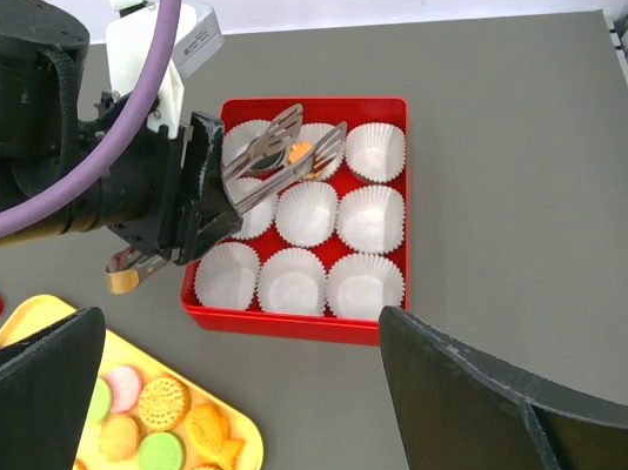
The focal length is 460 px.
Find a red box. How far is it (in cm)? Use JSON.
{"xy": [331, 111], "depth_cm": 51.4}
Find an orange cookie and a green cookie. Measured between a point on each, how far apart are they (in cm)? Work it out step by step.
Orange cookie: at (164, 404), depth ~ 42.1 cm
Green cookie: at (161, 449), depth ~ 40.9 cm
Difference in the image plane ~ 3.7 cm
Depth difference = 42.1 - 40.9 = 1.2 cm
Straight-line distance = sqrt(difference in the image plane**2 + depth difference**2) = sqrt(3.7**2 + 1.2**2) = 3.9 cm
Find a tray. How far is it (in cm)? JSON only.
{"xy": [38, 313], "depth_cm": 49.9}
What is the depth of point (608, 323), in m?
0.402
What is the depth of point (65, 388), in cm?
11.8
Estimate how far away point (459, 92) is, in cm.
54.1
